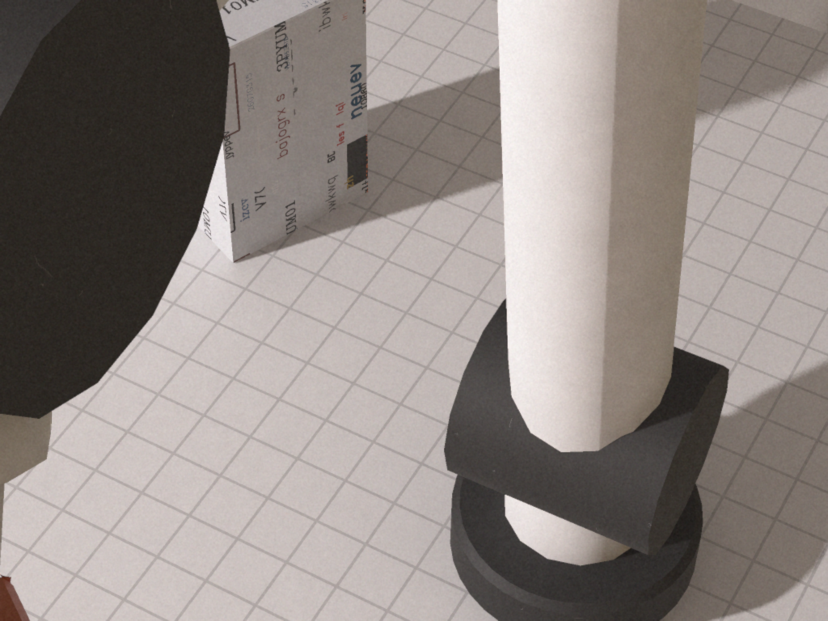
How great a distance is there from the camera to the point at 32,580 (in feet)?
3.24

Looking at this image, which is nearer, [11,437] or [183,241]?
[11,437]

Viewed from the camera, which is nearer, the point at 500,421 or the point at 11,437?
the point at 11,437

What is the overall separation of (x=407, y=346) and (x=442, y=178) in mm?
132

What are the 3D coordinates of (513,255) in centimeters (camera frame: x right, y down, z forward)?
(4.0, -2.2, 79.7)

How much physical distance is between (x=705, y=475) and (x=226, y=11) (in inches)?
13.64

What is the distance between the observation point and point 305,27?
104.2cm

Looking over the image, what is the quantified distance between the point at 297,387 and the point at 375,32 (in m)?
0.29

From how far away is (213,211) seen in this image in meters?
1.12

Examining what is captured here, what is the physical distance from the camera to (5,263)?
360 mm

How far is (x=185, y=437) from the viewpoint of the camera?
3.440ft

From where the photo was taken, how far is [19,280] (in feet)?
1.20

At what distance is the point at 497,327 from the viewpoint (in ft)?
2.97

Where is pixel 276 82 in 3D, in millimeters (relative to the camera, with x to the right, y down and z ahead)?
(-73, -121, 1055)

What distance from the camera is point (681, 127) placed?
71.8 cm

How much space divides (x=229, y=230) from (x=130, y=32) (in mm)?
742

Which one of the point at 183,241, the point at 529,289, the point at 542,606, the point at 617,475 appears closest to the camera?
the point at 183,241

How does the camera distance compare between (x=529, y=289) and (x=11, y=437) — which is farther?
(x=529, y=289)

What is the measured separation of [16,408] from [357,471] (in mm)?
655

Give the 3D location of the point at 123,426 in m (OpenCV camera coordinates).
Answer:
(-0.154, 0.061, 1.053)

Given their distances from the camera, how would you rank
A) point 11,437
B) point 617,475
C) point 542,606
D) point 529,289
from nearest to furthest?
point 11,437 < point 529,289 < point 617,475 < point 542,606

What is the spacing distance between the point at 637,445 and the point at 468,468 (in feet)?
0.29

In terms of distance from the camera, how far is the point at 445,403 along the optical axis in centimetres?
106.5
